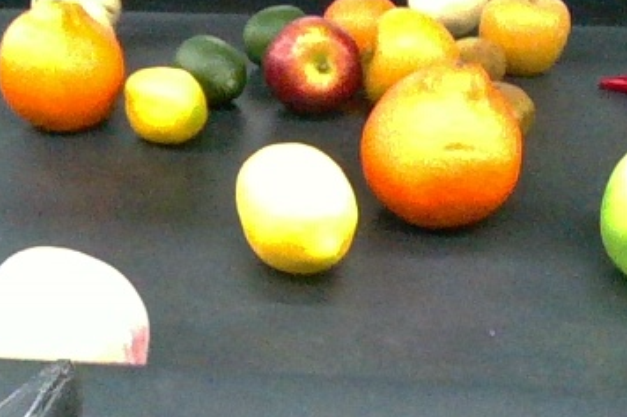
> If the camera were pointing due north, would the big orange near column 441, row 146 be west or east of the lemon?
east
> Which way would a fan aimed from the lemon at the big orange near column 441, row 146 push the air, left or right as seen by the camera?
right
